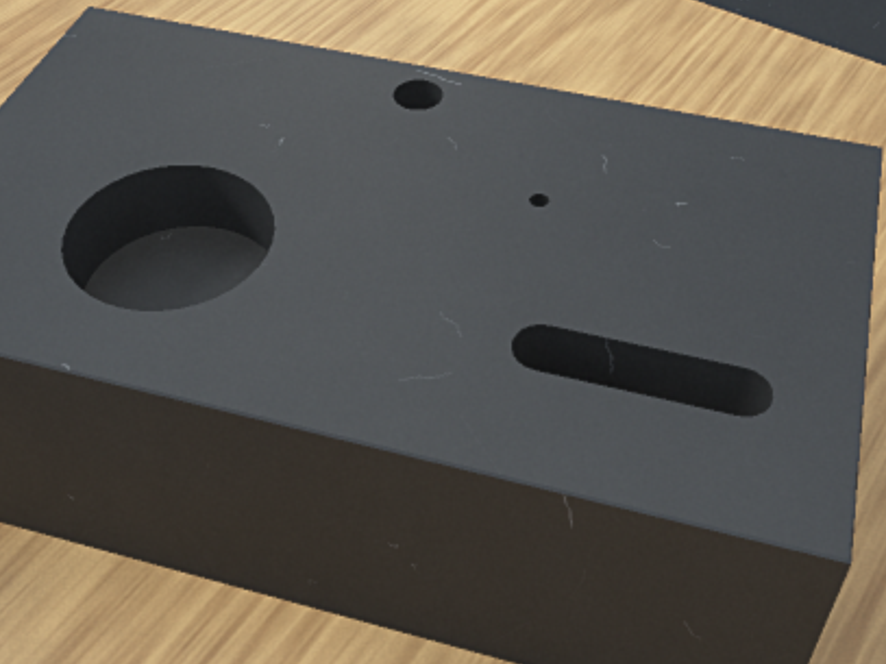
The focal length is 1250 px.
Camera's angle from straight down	42°
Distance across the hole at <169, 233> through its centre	4 centimeters
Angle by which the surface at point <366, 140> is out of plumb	90°
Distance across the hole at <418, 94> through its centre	1 centimeter
